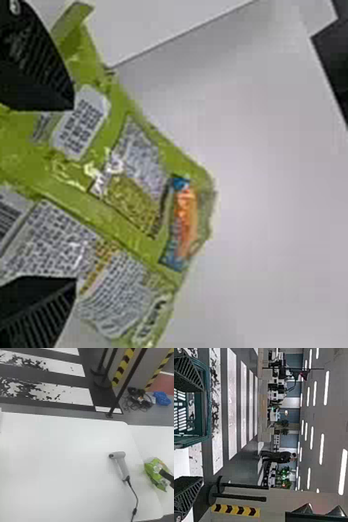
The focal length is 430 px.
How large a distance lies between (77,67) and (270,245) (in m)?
0.28

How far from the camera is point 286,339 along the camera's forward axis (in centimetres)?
46.6

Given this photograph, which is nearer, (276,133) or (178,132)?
(178,132)

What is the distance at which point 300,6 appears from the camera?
1730 millimetres

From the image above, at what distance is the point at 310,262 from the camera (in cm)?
50.2

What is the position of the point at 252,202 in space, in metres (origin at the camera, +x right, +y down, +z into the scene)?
(0.085, 0.030, 0.448)

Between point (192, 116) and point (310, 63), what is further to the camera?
point (310, 63)

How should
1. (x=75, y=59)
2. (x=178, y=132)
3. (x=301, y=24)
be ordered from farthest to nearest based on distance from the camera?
(x=301, y=24), (x=178, y=132), (x=75, y=59)

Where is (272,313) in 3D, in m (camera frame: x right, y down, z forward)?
(0.110, 0.155, 0.456)

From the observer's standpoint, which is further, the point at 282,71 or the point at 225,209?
the point at 282,71

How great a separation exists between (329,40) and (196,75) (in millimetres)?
1655

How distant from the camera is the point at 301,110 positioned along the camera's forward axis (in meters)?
0.51

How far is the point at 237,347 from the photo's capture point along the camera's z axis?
42.4 cm

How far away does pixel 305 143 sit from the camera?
0.51 meters

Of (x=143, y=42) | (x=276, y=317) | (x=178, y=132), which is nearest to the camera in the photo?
(x=143, y=42)

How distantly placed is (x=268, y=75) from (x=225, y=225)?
18.1cm

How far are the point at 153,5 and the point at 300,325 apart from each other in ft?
1.25

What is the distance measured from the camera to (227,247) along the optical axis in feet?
1.40

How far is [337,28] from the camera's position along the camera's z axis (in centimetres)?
189.7

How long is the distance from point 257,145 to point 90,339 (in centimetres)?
25.4

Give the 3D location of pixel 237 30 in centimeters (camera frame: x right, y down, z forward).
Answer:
(6.7, -15.1, 44.7)

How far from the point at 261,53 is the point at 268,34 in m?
0.03

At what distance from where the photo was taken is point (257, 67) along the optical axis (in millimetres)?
464
